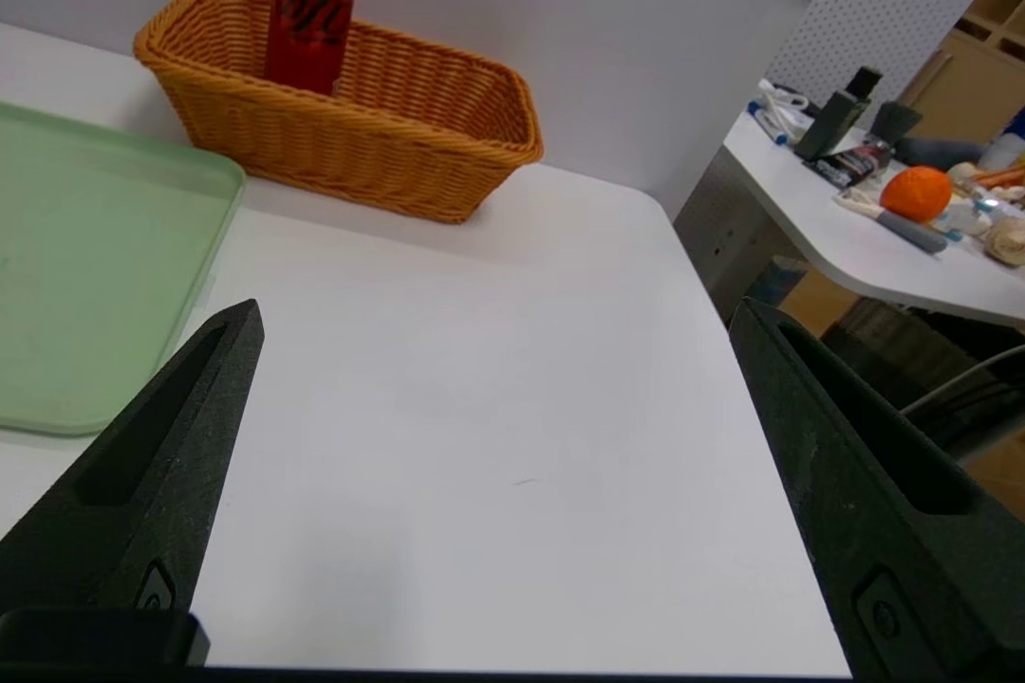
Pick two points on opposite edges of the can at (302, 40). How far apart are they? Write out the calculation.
Real size ≈ 5.5 cm
Edges: (267, 35), (345, 48)
Size in the image = √((345 - 267)² + (48 - 35)²) = 79 px
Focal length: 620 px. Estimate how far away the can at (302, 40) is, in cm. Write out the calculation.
Distance from the camera = focal length × real size / size in the image = 620 × 5.5 / 79 = 43.2 cm
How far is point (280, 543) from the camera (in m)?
0.28
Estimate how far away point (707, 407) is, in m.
0.43
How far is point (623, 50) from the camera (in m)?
0.58
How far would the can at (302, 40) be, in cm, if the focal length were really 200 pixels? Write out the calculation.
Distance from the camera = focal length × real size / size in the image = 200 × 5.5 / 79 = 13.9 cm
